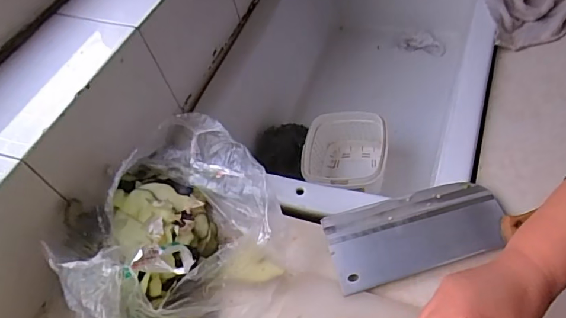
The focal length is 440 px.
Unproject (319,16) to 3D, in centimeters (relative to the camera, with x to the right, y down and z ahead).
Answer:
(7.3, -26.5, 84.1)

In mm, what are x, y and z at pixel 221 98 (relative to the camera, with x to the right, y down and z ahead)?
(-107, -108, 824)

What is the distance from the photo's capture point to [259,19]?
0.806 metres

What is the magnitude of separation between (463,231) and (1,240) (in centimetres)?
48.5

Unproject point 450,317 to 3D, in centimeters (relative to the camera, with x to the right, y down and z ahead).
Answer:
(12.5, 11.8, 30.7)

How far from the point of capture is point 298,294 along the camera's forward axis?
1.483 feet

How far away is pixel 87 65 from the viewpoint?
1.685ft

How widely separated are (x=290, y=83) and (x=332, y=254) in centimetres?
47.3

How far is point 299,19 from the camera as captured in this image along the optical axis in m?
0.833

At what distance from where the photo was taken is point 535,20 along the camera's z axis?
641 mm

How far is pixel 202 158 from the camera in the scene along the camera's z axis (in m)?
0.526

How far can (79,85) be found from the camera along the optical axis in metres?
0.493

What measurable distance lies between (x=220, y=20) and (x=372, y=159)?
33.2 cm

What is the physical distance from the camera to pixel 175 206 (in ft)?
1.595

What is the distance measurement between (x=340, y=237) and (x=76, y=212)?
28.2cm

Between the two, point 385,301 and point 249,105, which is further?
point 249,105

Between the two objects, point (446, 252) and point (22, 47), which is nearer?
point (446, 252)

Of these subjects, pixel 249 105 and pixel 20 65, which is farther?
pixel 249 105

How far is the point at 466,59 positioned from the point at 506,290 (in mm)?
438

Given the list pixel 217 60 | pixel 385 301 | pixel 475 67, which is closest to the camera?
pixel 385 301

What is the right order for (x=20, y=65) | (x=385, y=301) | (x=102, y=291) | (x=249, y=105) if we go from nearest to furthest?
(x=102, y=291), (x=385, y=301), (x=20, y=65), (x=249, y=105)

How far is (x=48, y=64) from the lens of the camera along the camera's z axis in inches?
21.01

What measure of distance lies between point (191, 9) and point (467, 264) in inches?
20.98
